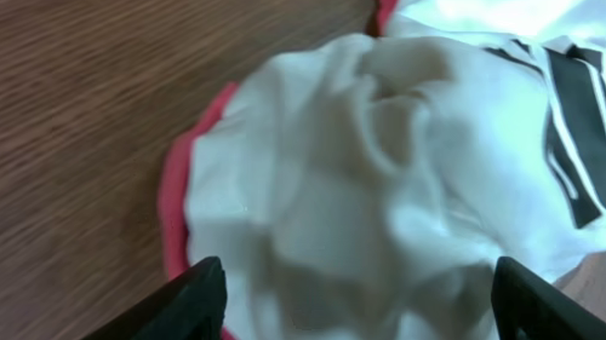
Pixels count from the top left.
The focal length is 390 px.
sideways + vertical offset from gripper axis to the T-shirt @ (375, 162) Right by 0 cm / up by 2 cm.
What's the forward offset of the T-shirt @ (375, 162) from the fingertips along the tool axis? 2 cm.
